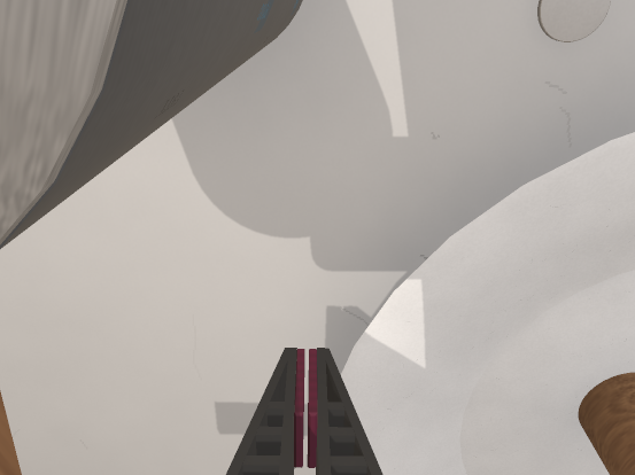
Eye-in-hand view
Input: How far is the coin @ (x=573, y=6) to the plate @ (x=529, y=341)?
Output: 10.8 cm
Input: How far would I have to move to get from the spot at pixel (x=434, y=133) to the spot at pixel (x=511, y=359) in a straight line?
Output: Around 9.0 cm, point to point.
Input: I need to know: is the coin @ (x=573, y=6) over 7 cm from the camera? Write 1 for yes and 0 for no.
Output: 1
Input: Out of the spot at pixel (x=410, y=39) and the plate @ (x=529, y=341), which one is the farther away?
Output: The plate @ (x=529, y=341) is the more distant one.
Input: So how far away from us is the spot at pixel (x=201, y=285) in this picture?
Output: Somewhere near 17.4 cm.
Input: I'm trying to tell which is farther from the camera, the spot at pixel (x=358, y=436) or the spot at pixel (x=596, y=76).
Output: Probably the spot at pixel (x=596, y=76).
